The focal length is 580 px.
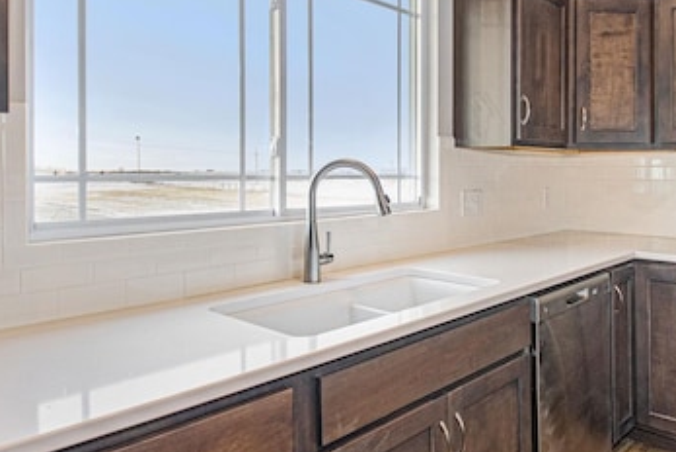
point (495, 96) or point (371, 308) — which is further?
point (495, 96)

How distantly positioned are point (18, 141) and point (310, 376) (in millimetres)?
922

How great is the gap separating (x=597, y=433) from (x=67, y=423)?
6.79 feet

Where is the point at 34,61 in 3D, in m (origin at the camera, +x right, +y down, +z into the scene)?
(-0.79, -0.44, 1.64)

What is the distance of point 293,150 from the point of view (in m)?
2.19

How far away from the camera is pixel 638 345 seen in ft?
8.40

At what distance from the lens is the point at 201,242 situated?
6.11 ft

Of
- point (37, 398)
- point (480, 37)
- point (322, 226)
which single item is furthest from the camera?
point (480, 37)

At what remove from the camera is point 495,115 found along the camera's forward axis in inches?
100.0

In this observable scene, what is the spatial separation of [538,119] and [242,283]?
1.57m

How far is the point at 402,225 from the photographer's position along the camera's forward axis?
2448 mm

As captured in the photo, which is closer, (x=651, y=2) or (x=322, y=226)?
(x=322, y=226)

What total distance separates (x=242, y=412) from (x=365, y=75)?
1622 mm

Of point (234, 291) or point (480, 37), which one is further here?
point (480, 37)

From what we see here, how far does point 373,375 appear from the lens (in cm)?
142

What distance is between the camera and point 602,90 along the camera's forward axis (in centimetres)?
282

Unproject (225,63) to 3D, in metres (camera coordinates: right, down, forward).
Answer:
(-0.37, -0.55, 1.99)

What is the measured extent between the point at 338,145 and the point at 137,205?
0.81m

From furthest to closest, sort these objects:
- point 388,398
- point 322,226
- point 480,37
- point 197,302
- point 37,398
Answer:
point 480,37
point 322,226
point 197,302
point 388,398
point 37,398

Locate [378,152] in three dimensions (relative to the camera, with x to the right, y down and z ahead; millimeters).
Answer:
(188, -321, 2501)

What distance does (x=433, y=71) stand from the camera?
8.53 feet

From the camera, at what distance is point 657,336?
2.50 m

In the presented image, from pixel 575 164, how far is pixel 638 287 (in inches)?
40.8
